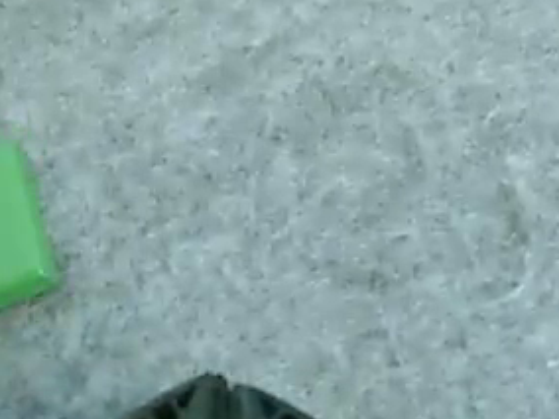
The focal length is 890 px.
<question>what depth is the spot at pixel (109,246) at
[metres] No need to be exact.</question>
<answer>approx. 0.19 metres</answer>
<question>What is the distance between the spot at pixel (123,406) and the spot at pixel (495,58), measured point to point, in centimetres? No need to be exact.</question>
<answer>approx. 11 centimetres</answer>
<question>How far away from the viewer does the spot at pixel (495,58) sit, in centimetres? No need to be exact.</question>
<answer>approx. 20 centimetres</answer>
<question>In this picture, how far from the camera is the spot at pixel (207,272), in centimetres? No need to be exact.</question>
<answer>approx. 18 centimetres</answer>
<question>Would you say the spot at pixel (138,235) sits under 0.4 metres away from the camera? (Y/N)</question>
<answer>Y</answer>
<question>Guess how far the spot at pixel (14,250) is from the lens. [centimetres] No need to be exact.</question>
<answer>approx. 18 centimetres</answer>
